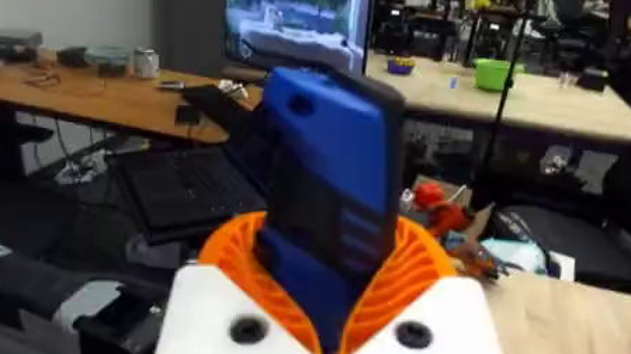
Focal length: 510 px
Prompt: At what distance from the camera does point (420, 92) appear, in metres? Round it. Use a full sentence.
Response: The range from the camera to point (420, 92) is 2.1 m.

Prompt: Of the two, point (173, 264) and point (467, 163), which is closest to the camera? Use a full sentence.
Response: Comparing point (173, 264) with point (467, 163), the nearer to the camera is point (173, 264).

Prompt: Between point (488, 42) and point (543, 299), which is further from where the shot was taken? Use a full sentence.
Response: Between point (543, 299) and point (488, 42), the greater distance from the camera belongs to point (488, 42).

